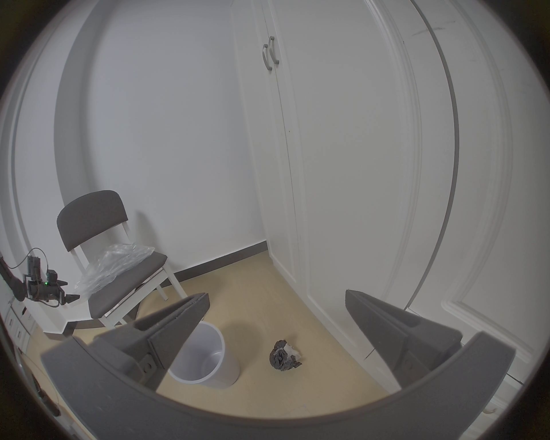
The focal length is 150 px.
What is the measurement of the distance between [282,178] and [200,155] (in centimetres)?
62.1

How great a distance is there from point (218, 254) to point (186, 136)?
32.82 inches

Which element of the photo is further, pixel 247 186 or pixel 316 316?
pixel 247 186

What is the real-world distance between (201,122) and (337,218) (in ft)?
3.09

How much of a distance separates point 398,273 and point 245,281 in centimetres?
89.5

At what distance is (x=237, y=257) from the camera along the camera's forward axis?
44.50 inches

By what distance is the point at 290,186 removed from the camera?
480mm

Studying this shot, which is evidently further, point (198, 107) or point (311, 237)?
point (198, 107)

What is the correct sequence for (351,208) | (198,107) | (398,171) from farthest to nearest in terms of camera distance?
(198,107), (351,208), (398,171)

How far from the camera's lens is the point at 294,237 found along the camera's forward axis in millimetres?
567

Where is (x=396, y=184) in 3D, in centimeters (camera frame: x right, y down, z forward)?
(18.6, -5.6, 18.1)

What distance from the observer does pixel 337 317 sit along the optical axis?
0.44 metres

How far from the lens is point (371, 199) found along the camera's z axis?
23.4cm

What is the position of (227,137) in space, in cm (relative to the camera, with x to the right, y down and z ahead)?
(-30.4, -53.2, 84.3)

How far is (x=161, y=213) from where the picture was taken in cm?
79.7

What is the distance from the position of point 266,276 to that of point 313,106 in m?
0.94

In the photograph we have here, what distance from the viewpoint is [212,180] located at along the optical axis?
88.9 centimetres

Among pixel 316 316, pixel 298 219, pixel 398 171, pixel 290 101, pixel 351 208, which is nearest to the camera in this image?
pixel 398 171

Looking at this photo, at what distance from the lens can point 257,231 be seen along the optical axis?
1147 millimetres

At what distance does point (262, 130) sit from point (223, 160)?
1.481 ft

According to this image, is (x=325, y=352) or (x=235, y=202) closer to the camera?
(x=325, y=352)

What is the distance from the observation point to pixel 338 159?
0.27 metres

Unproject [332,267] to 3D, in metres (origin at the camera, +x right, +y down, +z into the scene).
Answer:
(0.168, 0.136, 0.399)
